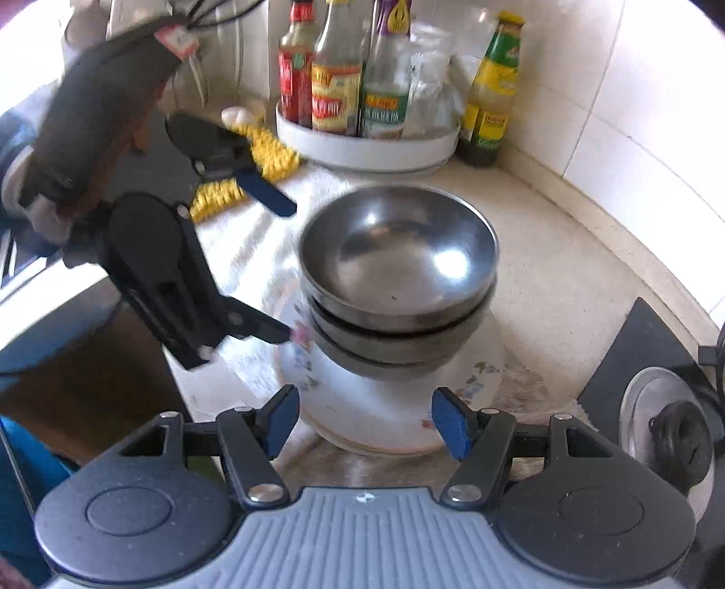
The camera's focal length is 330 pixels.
[request] How much distance separates the camera from the spot at (300, 211)?
a. 0.226m
b. 0.364m
[reply] b. 0.364m
[request] i need the depth for the spot at (306, 98)
a. 0.188m
b. 0.384m
c. 1.604m
d. 0.785m
[reply] b. 0.384m
[request] The spot at (374, 273) nearer to the lens than the spot at (389, 128)?
a. Yes
b. No
[reply] a. Yes
[request] What's the length of the vector from the spot at (205, 133) to the spot at (464, 103)?
a. 0.503m
b. 1.063m
[reply] a. 0.503m
